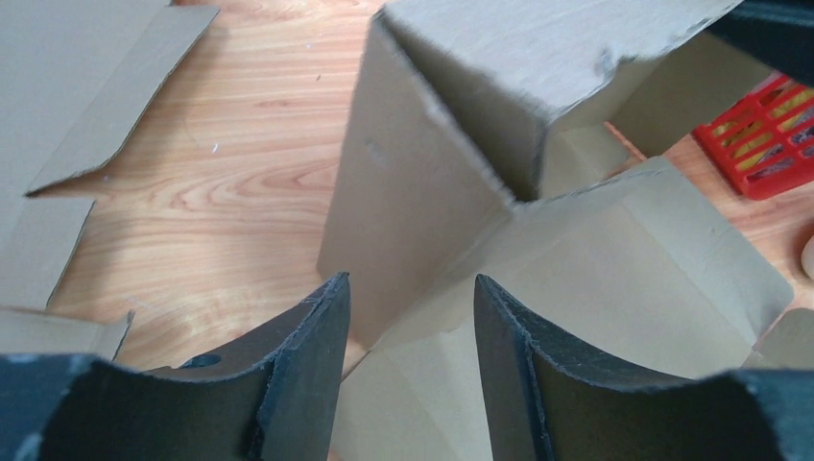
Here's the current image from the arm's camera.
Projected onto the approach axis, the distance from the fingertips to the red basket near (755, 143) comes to 23.6 centimeters.
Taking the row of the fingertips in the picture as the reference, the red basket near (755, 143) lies above it.
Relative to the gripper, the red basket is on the right.
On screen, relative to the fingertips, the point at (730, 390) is lower.
